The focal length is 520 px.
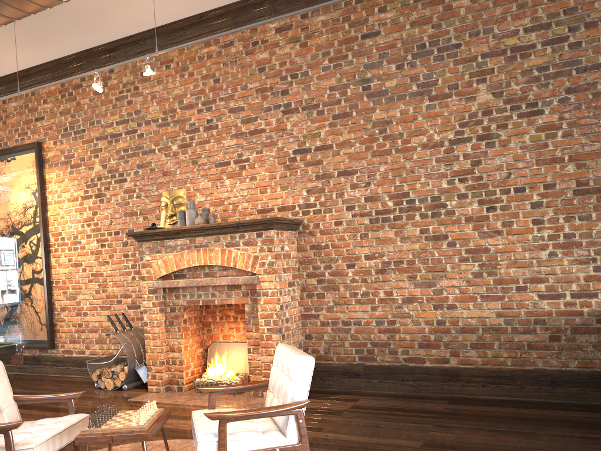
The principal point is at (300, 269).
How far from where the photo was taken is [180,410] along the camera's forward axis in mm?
5290

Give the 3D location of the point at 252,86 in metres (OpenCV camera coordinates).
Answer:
(-0.56, -2.13, 6.03)

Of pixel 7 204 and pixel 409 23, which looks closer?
pixel 409 23

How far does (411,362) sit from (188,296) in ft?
8.49

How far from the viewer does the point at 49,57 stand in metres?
7.03

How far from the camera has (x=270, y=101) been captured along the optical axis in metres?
5.93

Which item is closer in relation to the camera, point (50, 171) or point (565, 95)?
point (565, 95)

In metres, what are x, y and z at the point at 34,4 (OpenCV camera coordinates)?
(-2.20, -2.19, 4.31)

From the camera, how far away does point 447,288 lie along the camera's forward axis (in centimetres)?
517

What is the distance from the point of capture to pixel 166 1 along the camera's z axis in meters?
5.76

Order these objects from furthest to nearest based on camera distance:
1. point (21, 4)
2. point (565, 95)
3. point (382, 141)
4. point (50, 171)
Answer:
point (50, 171) → point (382, 141) → point (565, 95) → point (21, 4)

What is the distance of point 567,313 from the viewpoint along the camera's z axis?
15.5 ft

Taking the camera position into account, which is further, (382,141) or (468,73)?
(382,141)

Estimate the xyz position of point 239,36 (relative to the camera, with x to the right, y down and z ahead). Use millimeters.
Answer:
(-716, -2729, 6076)

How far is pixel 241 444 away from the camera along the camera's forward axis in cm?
303

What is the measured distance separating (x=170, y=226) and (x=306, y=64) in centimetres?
253

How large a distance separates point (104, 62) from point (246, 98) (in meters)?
2.28

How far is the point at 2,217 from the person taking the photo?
791 centimetres

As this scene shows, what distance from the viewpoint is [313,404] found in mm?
5186

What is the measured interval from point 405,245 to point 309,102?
6.26ft

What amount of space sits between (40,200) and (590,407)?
7261 millimetres

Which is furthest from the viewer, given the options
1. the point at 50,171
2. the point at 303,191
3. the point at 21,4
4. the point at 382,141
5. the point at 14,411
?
the point at 50,171

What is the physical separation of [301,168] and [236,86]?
52.0 inches
